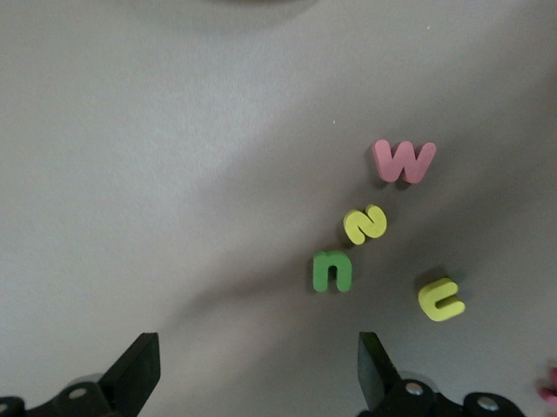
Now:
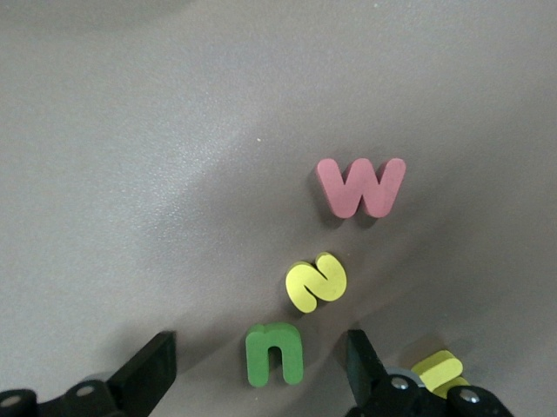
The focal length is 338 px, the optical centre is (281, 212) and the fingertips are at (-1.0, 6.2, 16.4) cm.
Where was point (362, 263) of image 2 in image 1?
[398, 214]
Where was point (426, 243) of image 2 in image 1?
[443, 204]
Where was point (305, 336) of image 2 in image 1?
[353, 260]
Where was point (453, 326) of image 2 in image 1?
[455, 262]
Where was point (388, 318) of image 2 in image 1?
[411, 253]
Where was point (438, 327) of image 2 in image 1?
[444, 261]
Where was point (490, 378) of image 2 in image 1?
[476, 300]
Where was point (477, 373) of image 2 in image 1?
[467, 295]
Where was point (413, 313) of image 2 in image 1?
[428, 251]
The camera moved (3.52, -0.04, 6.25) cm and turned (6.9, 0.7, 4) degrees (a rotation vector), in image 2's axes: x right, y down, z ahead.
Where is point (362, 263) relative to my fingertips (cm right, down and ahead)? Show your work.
In image 1: (398, 214)
Lens distortion: small
Without the rotation = (398, 214) rotated by (-6.9, -0.7, -4) degrees = (395, 247)
Disparity in x = 395 - 362 = 33 px
Pixels from centre = 395 - 281 = 114 px
Depth = (focal length * move right - pixels from centre * move ahead) / disparity = (338 * 3.52 - 114 * 6.25) / 33 = (1189.76 - 712.5) / 33 = 477.26 / 33 = 14.5 cm
Right of the camera = (x - centre x) * depth / focal length = (362 - 281) * 14.5 / 338 = 3.5 cm
Down from the camera = (y - centre y) * depth / focal length = (263 - 212) * 14.5 / 338 = 2.2 cm
From the fingertips = (right, down, depth) - fingertips = (3.5, 2.2, 14.5) - (-1.0, 6.2, 16.4) = (4.5, -4.0, -1.9) cm
If I closed now, would that point be between the fingertips? no
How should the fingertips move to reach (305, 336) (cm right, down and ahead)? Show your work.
In image 1: (353, 260)
Lens distortion: small
Without the rotation = (353, 260) rotated by (-6.9, -0.7, -4) degrees = (355, 297)
Disparity in x = 355 - 305 = 50 px
Pixels from centre = 355 - 281 = 74 px
Depth = (focal length * move right - pixels from centre * move ahead) / disparity = (338 * 3.52 - 74 * 6.25) / 50 = (1189.76 - 462.5) / 50 = 727.26 / 50 = 14.5 cm
Right of the camera = (x - centre x) * depth / focal length = (305 - 281) * 14.5 / 338 = 1.0 cm
Down from the camera = (y - centre y) * depth / focal length = (336 - 212) * 14.5 / 338 = 5.3 cm
From the fingertips = (right, down, depth) - fingertips = (1.0, 5.3, 14.5) - (-1.0, 6.2, 16.4) = (2.0, -0.9, -1.9) cm
If I closed now, would that point be between the fingertips? maybe
